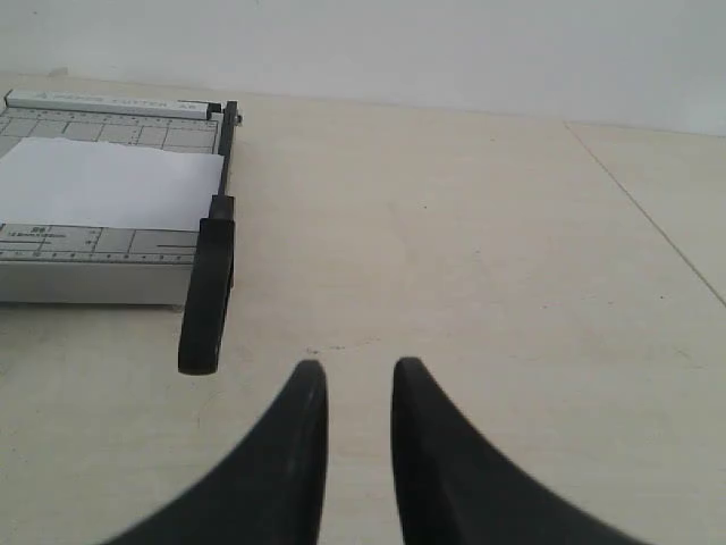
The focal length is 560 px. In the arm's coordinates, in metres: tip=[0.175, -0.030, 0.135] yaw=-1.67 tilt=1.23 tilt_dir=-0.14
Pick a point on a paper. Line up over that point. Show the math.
Paper: pixel (57, 181)
Spot straight below the gripper: below the picture
Error right in the picture ≈ -0.194 m
Error up in the picture ≈ 0.266 m
Picture right, in the arm's axes = (cos(yaw), sin(yaw)) = (cos(-1.67), sin(-1.67)) = (-0.099, -0.995)
Picture up, in the arm's axes = (-sin(yaw), cos(yaw)) = (0.995, -0.099)
Move = error right * picture right + error up * picture up = -0.194 * (-0.099, -0.995) + 0.266 * (0.995, -0.099) = (0.284, 0.167) m
New position = tip + move = (0.175, -0.030) + (0.284, 0.167) = (0.459, 0.137) m
Length of the move = sqrt(0.284^2 + 0.167^2) = 0.329 m
Lined up before moving (within 0.02 m)? 0.329 >= 0.02, so no
